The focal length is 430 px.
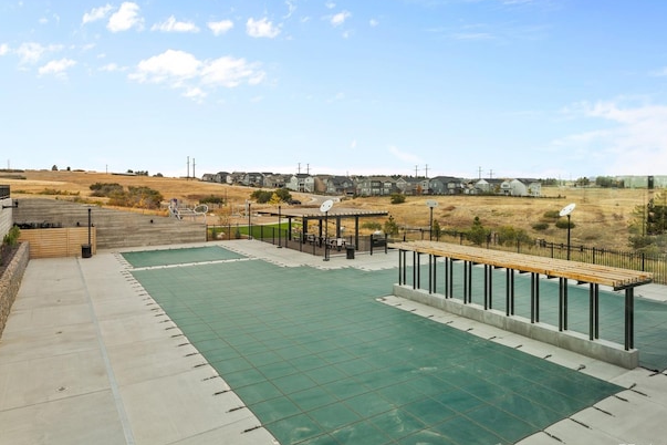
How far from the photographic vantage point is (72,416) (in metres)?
7.02

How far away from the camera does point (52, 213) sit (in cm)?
2817

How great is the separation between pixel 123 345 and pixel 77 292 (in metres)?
7.06

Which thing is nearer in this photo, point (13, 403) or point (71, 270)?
point (13, 403)

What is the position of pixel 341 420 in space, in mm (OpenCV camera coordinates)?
(127, 3189, 6928)

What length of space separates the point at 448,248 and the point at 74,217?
2578 cm

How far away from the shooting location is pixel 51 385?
8.18m

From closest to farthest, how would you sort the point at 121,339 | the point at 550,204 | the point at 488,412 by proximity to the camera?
the point at 488,412 → the point at 121,339 → the point at 550,204

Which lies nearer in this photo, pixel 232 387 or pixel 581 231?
pixel 232 387

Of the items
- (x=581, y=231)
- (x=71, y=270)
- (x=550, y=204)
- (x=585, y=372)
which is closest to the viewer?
(x=585, y=372)

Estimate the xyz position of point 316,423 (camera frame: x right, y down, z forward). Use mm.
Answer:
(-262, 3202, 6845)

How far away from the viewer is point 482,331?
37.1 ft

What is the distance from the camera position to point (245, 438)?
21.0 ft

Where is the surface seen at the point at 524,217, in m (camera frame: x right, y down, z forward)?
(23.92, -0.60, 53.46)

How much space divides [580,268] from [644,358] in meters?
2.27

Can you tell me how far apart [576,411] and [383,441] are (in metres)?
3.43

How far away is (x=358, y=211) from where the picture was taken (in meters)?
27.7

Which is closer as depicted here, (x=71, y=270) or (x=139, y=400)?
(x=139, y=400)

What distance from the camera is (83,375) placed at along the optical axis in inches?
341

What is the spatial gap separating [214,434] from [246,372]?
7.78 ft

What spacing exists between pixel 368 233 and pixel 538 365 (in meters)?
33.6

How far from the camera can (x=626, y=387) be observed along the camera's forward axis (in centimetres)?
798

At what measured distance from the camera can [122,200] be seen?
51.9m
